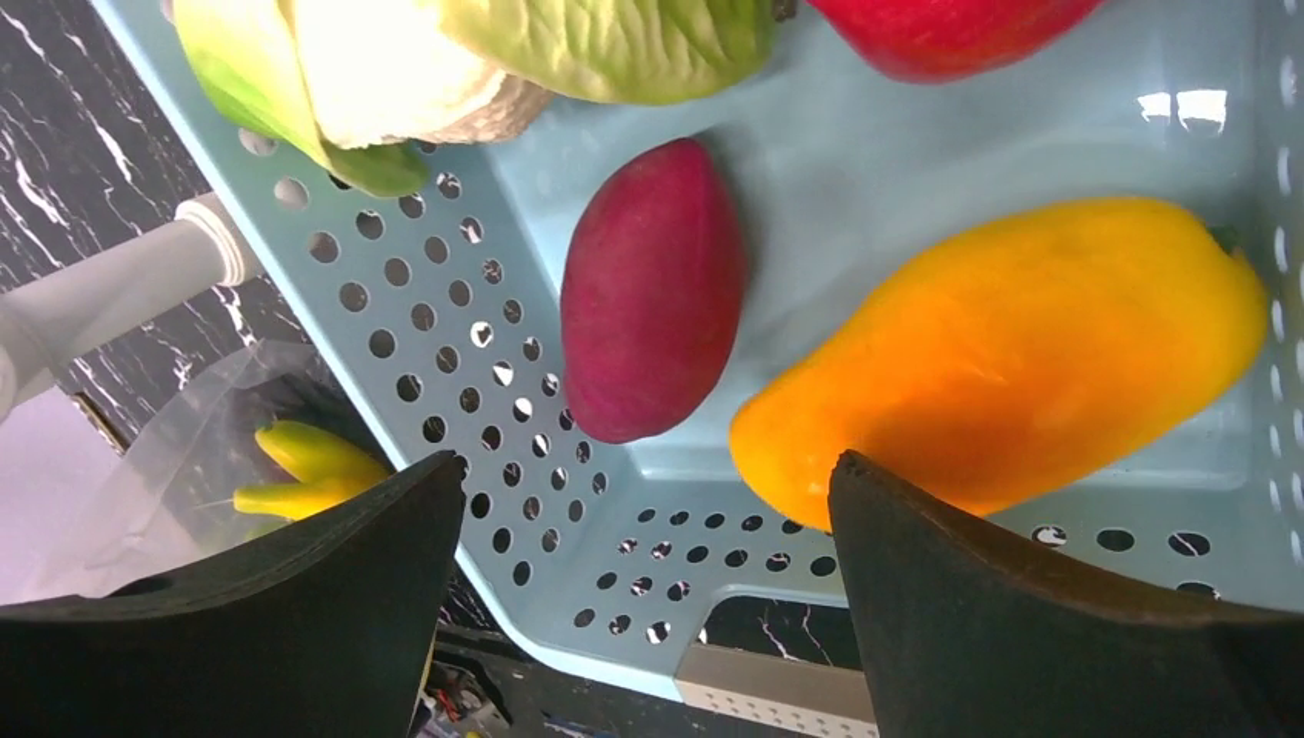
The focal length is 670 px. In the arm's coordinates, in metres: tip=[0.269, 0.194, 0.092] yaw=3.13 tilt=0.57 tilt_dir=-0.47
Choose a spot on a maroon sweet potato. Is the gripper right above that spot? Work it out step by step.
Maroon sweet potato: pixel (652, 294)
Where the gripper would land: (720, 367)
Error right in the image ≈ -0.015 m
Error up in the image ≈ 0.023 m
Image right, in the arm's axes = (cos(yaw), sin(yaw)) = (cos(3.13), sin(3.13)) = (-1.000, 0.012)
Image up, in the arm's axes = (-sin(yaw), cos(yaw)) = (-0.012, -1.000)
Move = error right * image right + error up * image up = -0.015 * (-1.000, 0.012) + 0.023 * (-0.012, -1.000) = (0.015, -0.023) m
Target = tip + move = (0.269, 0.194) + (0.015, -0.023) = (0.284, 0.171) m
Length of the move = sqrt(0.015^2 + (-0.023)^2) = 0.027 m
Lined up (within 0.02 m)? 0.027 >= 0.02, so no
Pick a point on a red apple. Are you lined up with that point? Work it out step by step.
Red apple: pixel (944, 28)
Where the gripper would land: (720, 367)
Error right in the image ≈ 0.041 m
Error up in the image ≈ 0.089 m
Image right, in the arm's axes = (cos(yaw), sin(yaw)) = (cos(3.13), sin(3.13)) = (-1.000, 0.012)
Image up, in the arm's axes = (-sin(yaw), cos(yaw)) = (-0.012, -1.000)
Move = error right * image right + error up * image up = 0.041 * (-1.000, 0.012) + 0.089 * (-0.012, -1.000) = (-0.042, -0.089) m
Target = tip + move = (0.269, 0.194) + (-0.042, -0.089) = (0.227, 0.105) m
Length of the move = sqrt((-0.042)^2 + (-0.089)^2) = 0.098 m
Lined up (within 0.02 m)? 0.098 >= 0.02, so no
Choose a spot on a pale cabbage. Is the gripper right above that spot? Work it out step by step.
Pale cabbage: pixel (463, 63)
Where the gripper would land: (720, 367)
Error right in the image ≈ -0.034 m
Error up in the image ≈ 0.080 m
Image right, in the arm's axes = (cos(yaw), sin(yaw)) = (cos(3.13), sin(3.13)) = (-1.000, 0.012)
Image up, in the arm's axes = (-sin(yaw), cos(yaw)) = (-0.012, -1.000)
Move = error right * image right + error up * image up = -0.034 * (-1.000, 0.012) + 0.080 * (-0.012, -1.000) = (0.033, -0.080) m
Target = tip + move = (0.269, 0.194) + (0.033, -0.080) = (0.302, 0.114) m
Length of the move = sqrt(0.033^2 + (-0.080)^2) = 0.087 m
Lined up (within 0.02 m)? 0.087 >= 0.02, so no
